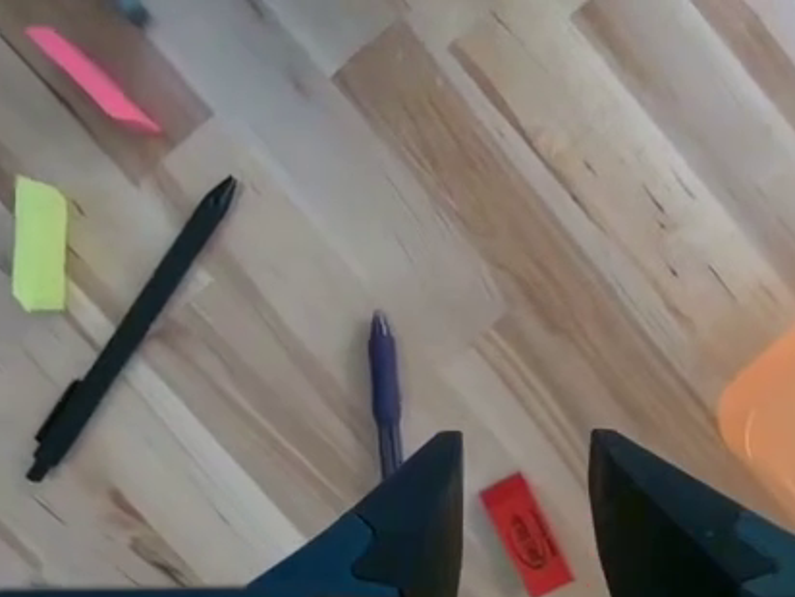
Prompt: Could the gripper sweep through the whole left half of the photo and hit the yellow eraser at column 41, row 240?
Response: yes

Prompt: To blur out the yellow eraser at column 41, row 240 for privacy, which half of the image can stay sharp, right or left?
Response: right

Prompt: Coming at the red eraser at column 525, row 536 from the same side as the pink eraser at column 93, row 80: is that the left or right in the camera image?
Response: left

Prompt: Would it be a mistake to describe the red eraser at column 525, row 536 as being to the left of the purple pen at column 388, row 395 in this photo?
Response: yes

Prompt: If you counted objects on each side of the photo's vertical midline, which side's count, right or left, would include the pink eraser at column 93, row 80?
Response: left

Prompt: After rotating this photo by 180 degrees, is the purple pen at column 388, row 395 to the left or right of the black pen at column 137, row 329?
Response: left

